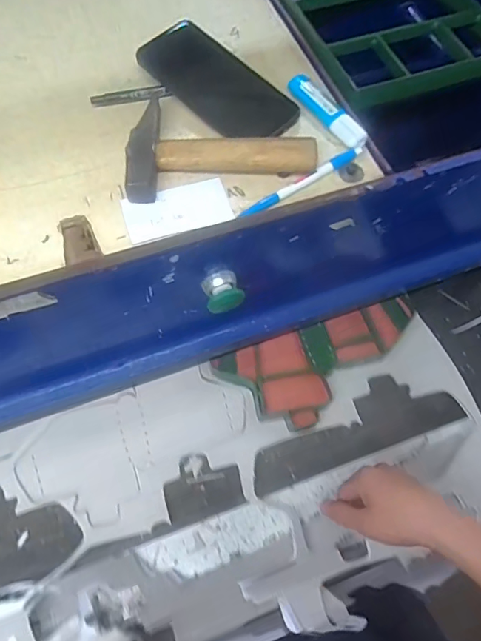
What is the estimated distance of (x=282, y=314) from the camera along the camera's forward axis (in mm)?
582

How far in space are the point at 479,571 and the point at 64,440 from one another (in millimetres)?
485

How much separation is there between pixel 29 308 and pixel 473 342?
2.008 feet

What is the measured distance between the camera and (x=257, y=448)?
61.5cm

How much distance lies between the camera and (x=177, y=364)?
565 mm

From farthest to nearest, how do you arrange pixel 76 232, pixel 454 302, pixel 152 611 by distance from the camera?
pixel 454 302
pixel 152 611
pixel 76 232

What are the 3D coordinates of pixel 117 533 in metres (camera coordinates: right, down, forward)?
(-0.146, 0.253, 0.560)

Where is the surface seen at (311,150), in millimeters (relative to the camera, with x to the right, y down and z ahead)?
(62, -149, 413)

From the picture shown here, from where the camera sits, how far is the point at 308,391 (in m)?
0.64

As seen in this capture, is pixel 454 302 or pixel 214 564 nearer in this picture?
pixel 214 564

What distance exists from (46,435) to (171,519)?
19.6cm

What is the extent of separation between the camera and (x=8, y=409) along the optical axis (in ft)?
1.75

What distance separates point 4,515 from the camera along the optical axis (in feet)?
1.87

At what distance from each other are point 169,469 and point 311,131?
431mm

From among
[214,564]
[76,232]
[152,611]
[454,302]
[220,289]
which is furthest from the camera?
[454,302]

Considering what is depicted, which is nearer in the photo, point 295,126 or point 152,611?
point 295,126

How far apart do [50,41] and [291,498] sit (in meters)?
0.61

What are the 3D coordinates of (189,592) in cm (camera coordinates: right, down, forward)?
(-5.9, 31.1, 53.9)

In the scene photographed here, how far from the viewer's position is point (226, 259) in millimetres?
458

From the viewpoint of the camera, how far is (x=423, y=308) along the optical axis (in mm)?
711

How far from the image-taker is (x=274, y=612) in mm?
518

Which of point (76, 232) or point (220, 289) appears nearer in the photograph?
point (76, 232)

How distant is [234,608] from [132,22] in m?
0.66
